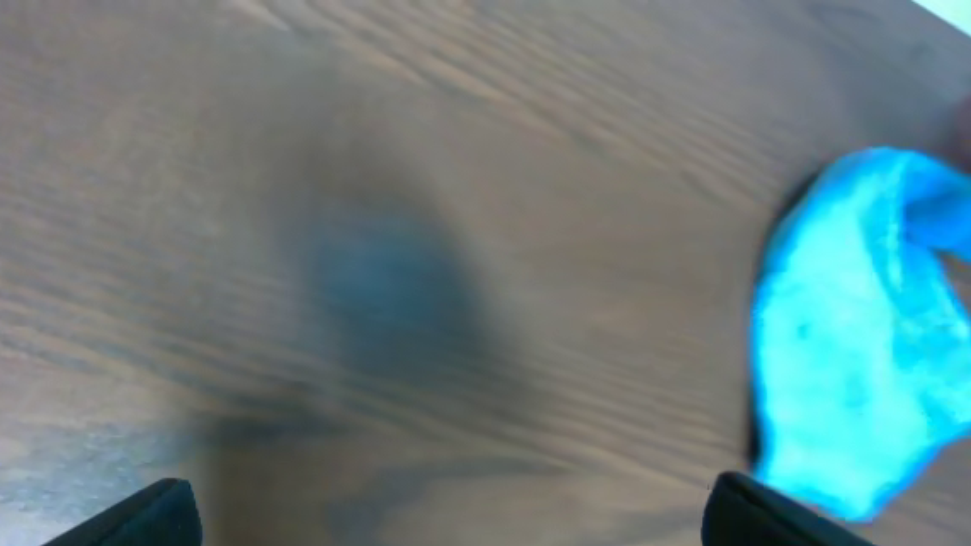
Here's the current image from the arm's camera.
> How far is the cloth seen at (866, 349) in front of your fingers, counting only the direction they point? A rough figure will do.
approx. 22cm
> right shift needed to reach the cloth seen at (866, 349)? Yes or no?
yes
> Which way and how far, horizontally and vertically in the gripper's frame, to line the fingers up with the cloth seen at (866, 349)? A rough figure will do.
right by 26cm and down by 10cm
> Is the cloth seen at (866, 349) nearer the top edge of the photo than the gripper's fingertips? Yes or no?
yes
